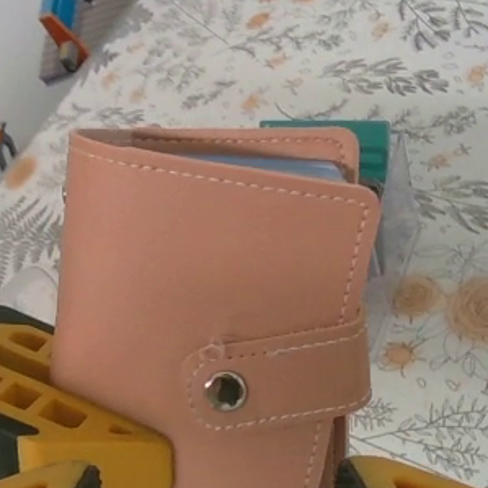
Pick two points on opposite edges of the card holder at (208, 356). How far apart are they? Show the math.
Real size ≈ 7.9 cm
Edge pixels: (53, 345), (369, 363)
Size in the image = √((369 − 53)² + (363 − 345)²) = 317 px
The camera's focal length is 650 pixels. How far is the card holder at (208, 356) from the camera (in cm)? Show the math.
Distance = focal length × real size ÷ size in the image = 650 × 7.9 ÷ 317 = 16.2 cm
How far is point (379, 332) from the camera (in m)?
0.373
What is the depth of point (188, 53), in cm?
61.8
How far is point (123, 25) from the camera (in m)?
0.708
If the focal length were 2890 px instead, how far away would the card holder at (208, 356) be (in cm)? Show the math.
Distance = focal length × real size ÷ size in the image = 2890 × 7.9 ÷ 317 = 72.0 cm
